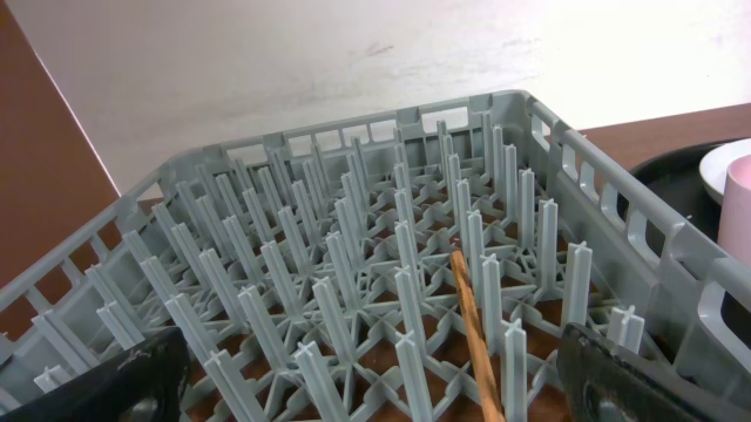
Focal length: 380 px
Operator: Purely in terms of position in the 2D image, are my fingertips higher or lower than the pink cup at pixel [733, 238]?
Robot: lower
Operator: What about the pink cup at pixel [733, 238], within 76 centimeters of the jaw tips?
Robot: yes
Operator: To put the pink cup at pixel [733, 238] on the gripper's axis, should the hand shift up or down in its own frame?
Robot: down
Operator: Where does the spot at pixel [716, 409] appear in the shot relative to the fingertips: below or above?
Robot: below
